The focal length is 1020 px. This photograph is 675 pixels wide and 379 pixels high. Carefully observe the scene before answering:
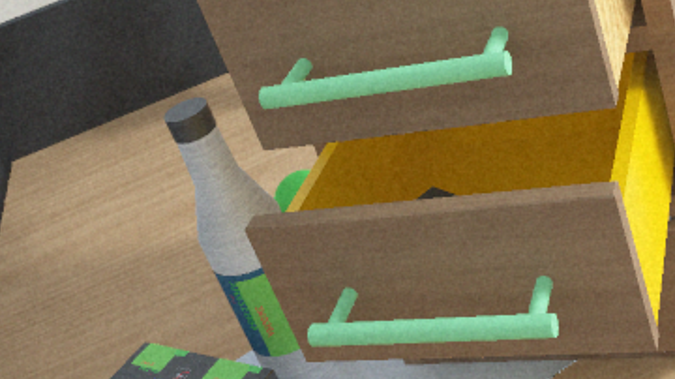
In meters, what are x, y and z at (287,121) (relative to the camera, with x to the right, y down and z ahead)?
(-0.026, -0.036, 0.544)

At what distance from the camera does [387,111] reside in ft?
1.701

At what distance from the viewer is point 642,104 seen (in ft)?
1.784

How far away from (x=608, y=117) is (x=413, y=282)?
0.221 m

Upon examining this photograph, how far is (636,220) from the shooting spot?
19.52 inches

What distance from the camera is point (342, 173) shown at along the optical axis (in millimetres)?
621

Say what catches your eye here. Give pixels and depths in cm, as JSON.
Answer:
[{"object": "bottle", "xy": [231, 246], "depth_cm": 69.9}]

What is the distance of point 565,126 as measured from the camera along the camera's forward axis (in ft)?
2.228

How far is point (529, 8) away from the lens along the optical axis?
0.456 metres

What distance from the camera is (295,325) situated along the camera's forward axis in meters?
0.570

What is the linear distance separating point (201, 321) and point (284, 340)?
0.559 feet

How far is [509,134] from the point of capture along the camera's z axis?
0.698 m

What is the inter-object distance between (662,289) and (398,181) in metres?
0.186

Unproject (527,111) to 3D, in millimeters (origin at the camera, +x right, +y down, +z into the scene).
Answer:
(93, -38, 490)
